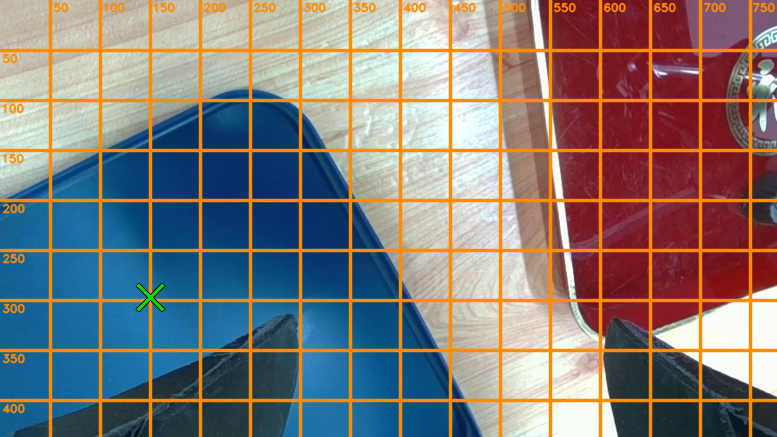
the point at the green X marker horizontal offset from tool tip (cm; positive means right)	-10.6
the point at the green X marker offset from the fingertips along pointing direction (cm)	3.5
